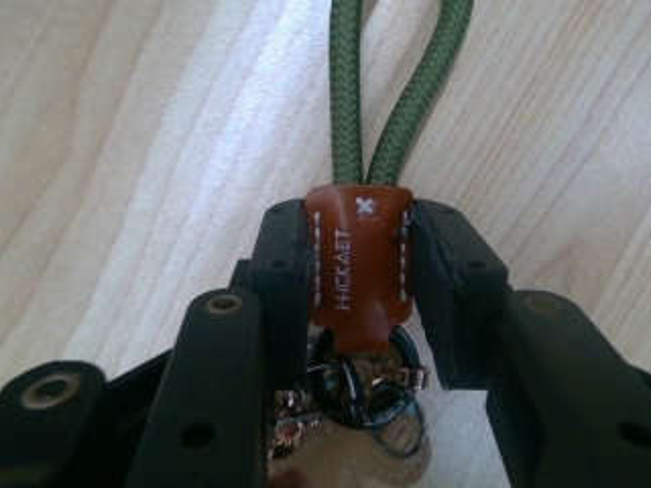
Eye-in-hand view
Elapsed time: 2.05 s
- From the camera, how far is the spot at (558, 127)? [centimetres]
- 11.1 cm.
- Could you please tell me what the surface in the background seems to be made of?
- Light-coloured wood
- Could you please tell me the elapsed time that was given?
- The elapsed time given is 2.05 s.
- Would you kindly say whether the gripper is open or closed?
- The gripper is closed around an object.
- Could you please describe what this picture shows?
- A black two-fingered gripper is holding the brown leather part of a keychain with a green braided cord and metal rings, against a pale wood-grain surface.
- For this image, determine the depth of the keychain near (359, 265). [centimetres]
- 8.7 cm.
